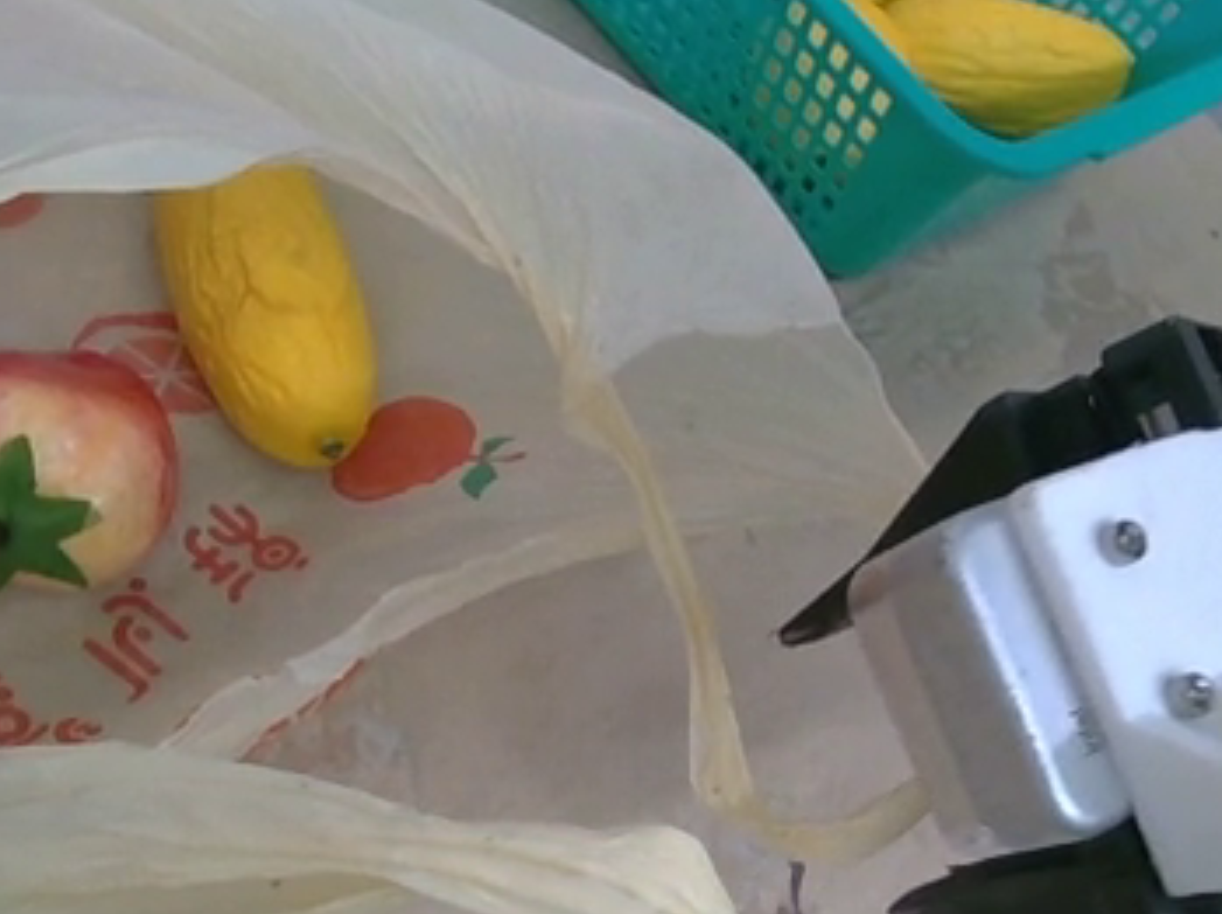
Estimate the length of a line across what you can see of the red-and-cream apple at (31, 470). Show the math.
Real span ≈ 5.3 cm
Edges: (20, 356), (42, 582)
Apparent span = √((42 - 20)² + (582 - 356)²) = 227 px
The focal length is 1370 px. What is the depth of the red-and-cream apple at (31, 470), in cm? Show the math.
Distance from the camera = focal length · real span / apparent span = 1370 · 5.3 / 227 = 32.0 cm
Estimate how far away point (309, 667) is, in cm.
34.3
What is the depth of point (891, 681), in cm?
18.2
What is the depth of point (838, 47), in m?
0.437
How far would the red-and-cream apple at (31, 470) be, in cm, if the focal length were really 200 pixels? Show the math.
Distance from the camera = focal length · real span / apparent span = 200 · 5.3 / 227 = 4.7 cm
